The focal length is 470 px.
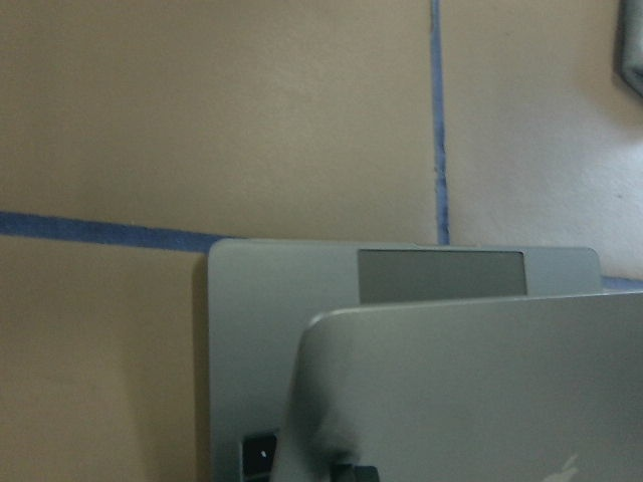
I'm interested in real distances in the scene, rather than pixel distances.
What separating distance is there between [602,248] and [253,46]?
31.8cm

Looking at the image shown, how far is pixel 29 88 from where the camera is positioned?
0.207 meters

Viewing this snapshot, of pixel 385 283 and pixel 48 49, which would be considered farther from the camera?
pixel 385 283

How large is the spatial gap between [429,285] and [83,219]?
0.192m

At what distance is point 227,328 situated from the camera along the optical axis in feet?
0.739

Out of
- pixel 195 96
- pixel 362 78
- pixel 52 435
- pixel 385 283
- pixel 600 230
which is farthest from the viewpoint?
pixel 600 230

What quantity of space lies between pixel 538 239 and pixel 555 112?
0.112 metres

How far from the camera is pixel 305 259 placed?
0.820 feet

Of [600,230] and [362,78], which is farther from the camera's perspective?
[600,230]

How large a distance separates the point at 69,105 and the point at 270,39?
0.376ft

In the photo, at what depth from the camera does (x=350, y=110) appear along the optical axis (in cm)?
28.6

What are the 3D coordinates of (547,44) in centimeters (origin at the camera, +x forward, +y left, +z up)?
(38.8, -18.7, 16.6)

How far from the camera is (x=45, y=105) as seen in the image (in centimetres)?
20.9

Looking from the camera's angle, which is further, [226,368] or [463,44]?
[463,44]

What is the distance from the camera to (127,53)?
0.750 ft

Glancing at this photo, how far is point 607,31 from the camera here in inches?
17.07

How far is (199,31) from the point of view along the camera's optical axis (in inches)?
9.75

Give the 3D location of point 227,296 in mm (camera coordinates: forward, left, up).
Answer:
(227, 46, -26)

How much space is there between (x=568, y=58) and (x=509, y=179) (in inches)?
5.66

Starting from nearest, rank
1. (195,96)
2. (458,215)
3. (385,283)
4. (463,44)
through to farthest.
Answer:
(195,96) → (385,283) → (458,215) → (463,44)

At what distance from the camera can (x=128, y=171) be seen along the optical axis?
22.1 centimetres

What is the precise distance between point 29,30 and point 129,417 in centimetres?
18.0

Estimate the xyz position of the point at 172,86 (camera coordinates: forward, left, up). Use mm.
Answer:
(237, 76, 80)
